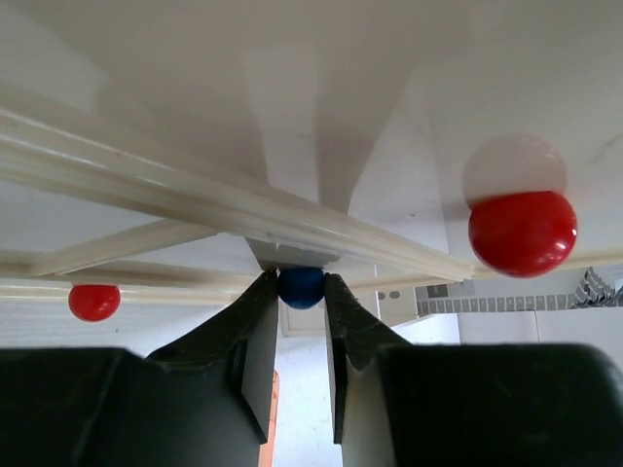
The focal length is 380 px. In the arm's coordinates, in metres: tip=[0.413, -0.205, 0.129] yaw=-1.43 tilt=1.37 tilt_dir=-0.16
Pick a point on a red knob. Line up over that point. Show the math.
Red knob: at (522, 232)
Going straight down, the gripper lands at: (299, 280)
Gap right in the image: about -0.040 m (as if seen from straight overhead; perspective puts the point's pixel right of the landing spot)
Gap up in the image: about -0.009 m (as if seen from straight overhead; perspective puts the point's pixel above the landing spot)
Image right, in the arm's axes = (cos(yaw), sin(yaw)) = (cos(-1.43), sin(-1.43)) = (0.140, -0.990)
Image up, in the arm's axes = (-sin(yaw), cos(yaw)) = (0.990, 0.140)
Move = gap right * image right + gap up * image up = -0.040 * (0.140, -0.990) + (-0.009) * (0.990, 0.140) = (-0.015, 0.038) m
Goal = tip + move = (0.413, -0.205) + (-0.015, 0.038) = (0.398, -0.167) m
Distance to move = sqrt((-0.015)^2 + 0.038^2) = 0.041 m
Lined up before moving (within 0.02 m)? 0.041 >= 0.02, so no
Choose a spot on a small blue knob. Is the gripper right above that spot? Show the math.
Small blue knob: at (301, 285)
Going straight down, the gripper lands at: (299, 280)
Gap right in the image: about -0.008 m
Gap up in the image: about -0.004 m
Image right, in the arm's axes = (cos(yaw), sin(yaw)) = (cos(-1.43), sin(-1.43)) = (0.140, -0.990)
Image up, in the arm's axes = (-sin(yaw), cos(yaw)) = (0.990, 0.140)
Move = gap right * image right + gap up * image up = -0.008 * (0.140, -0.990) + (-0.004) * (0.990, 0.140) = (-0.005, 0.007) m
Goal = tip + move = (0.413, -0.205) + (-0.005, 0.007) = (0.408, -0.198) m
Distance to move = sqrt((-0.005)^2 + 0.007^2) = 0.009 m
Lined up (within 0.02 m)? 0.009 < 0.02, so yes
